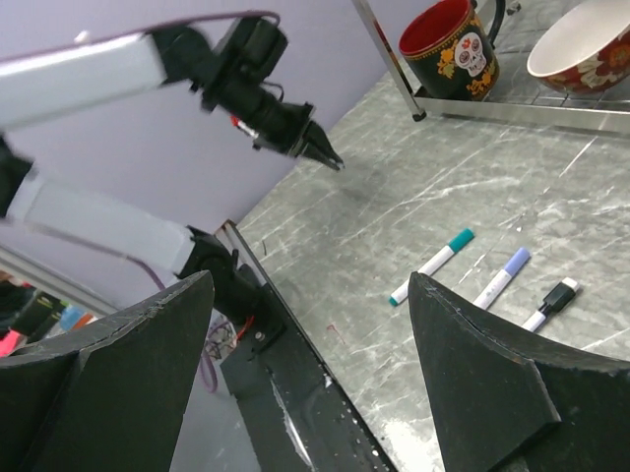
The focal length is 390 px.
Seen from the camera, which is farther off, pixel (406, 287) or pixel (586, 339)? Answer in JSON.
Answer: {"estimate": "pixel (406, 287)"}
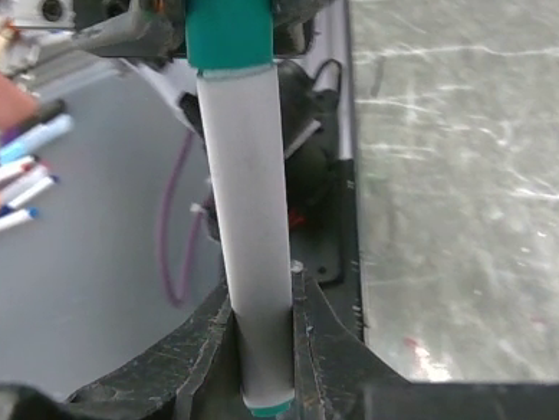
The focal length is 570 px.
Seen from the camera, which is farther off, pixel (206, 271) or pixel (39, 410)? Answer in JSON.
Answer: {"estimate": "pixel (206, 271)"}
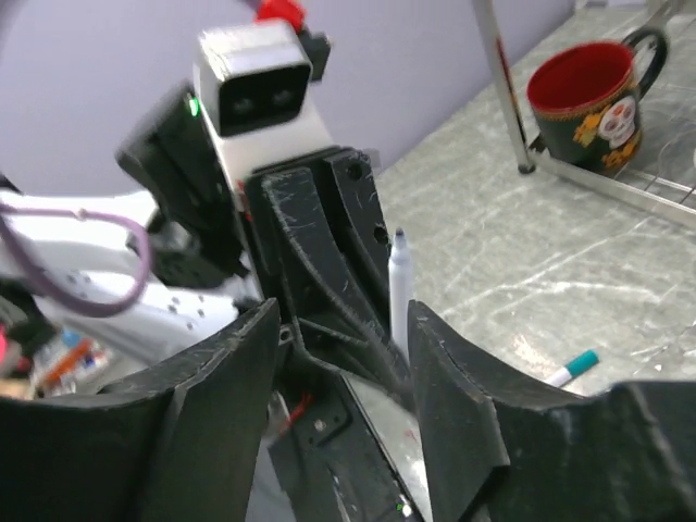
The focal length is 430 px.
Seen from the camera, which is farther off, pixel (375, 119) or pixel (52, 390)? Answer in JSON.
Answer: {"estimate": "pixel (52, 390)"}
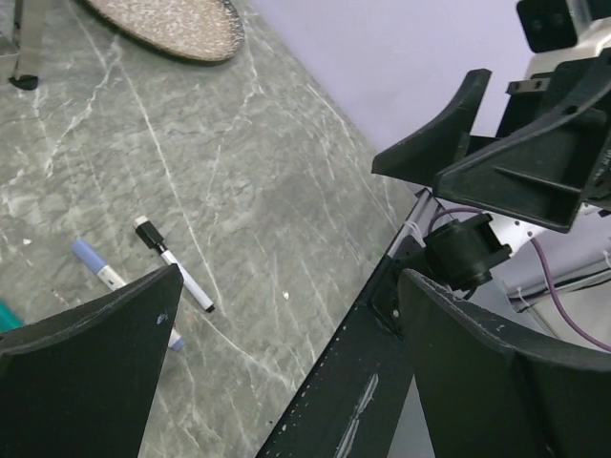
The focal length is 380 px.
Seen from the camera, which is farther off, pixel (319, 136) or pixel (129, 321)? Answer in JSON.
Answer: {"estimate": "pixel (319, 136)"}
